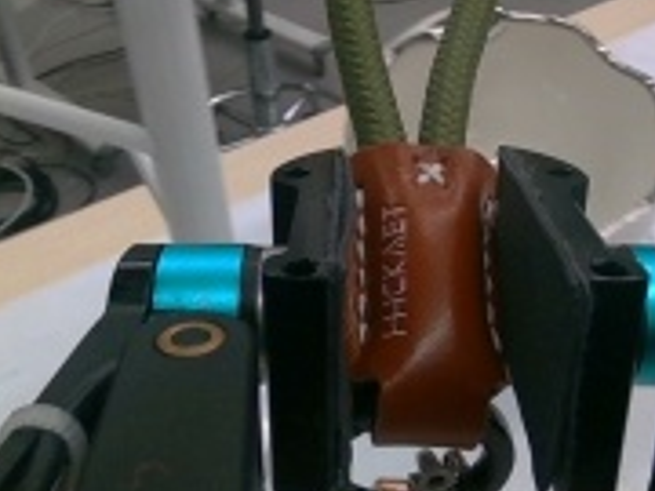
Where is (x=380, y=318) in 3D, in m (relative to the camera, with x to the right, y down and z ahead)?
(0.007, 0.009, 0.100)

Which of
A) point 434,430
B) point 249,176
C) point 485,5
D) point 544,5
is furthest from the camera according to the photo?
point 544,5

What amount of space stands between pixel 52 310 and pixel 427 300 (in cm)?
30.9

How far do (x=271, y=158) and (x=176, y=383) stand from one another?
1.369 ft

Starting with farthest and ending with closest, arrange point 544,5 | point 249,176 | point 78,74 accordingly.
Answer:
point 544,5
point 78,74
point 249,176

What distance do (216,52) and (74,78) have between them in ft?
1.134

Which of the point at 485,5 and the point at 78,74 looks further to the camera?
the point at 78,74

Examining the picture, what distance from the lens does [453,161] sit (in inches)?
4.32

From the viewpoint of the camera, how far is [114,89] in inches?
73.09

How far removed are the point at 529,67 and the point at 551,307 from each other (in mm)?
290

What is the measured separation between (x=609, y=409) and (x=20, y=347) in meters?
0.324

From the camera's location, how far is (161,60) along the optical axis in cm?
20.5

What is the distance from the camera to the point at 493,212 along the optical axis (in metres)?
0.108

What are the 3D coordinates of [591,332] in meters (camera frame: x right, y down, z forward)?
(0.026, 0.009, 0.078)

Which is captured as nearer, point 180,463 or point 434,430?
point 180,463

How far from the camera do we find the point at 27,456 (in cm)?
6.7

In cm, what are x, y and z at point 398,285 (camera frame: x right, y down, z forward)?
(0.9, 0.5, 10.1)

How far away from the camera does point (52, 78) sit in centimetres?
191.6

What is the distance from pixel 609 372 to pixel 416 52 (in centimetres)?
25.8

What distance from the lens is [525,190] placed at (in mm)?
96

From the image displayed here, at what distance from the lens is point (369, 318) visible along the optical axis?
0.101 meters

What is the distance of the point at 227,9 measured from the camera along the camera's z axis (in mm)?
2073

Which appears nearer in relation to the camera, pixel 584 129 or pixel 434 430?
pixel 434 430
